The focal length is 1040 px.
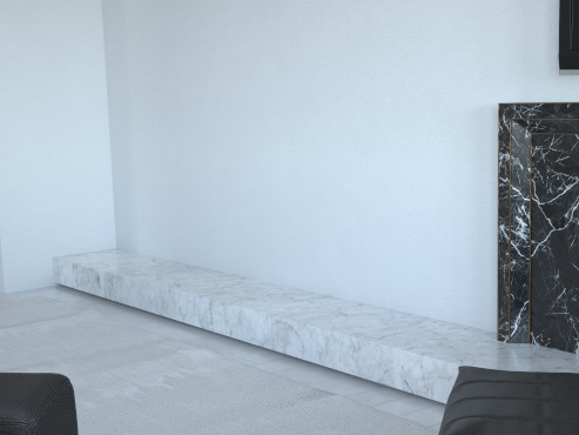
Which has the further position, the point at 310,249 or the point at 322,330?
the point at 310,249

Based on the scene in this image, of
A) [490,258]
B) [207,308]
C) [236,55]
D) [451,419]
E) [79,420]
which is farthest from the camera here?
[236,55]

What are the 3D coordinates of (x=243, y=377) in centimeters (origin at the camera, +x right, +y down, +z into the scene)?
(-16, 56, 360)

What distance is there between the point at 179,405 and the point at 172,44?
2190mm

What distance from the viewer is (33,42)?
17.2ft

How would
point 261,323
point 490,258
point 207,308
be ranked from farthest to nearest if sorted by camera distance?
point 207,308 > point 261,323 > point 490,258

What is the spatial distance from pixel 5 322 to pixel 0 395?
8.56 feet

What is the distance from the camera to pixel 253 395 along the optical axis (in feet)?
11.2

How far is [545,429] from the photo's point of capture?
193cm

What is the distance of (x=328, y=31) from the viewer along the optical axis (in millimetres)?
4068

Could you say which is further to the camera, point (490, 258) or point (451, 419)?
point (490, 258)

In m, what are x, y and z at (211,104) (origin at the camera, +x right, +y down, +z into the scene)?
(-0.35, -0.52, 4.76)

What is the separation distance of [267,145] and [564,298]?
1.61m

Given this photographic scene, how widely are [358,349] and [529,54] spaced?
1.10 metres

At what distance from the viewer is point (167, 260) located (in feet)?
17.0

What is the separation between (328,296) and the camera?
166 inches

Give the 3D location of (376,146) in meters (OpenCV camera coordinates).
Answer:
(0.32, -0.26, 3.92)

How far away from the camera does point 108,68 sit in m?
5.49

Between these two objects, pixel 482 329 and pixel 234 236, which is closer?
pixel 482 329

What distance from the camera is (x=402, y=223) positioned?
3.85 metres

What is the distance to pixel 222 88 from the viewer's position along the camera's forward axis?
184 inches

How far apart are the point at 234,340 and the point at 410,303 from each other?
0.75 meters

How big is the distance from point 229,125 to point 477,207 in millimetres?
1472
